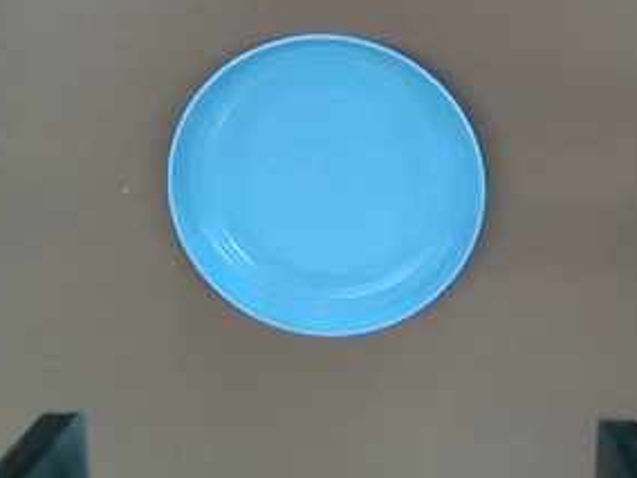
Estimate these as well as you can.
Prompt: Find the depth of the blue plate seen at (x=326, y=182). (Unit: centimeters)
Response: About 56.1 cm.

Prompt: Could you tell me the width of the blue plate seen at (x=326, y=182) (centimeters)?
Response: About 20.2 cm.

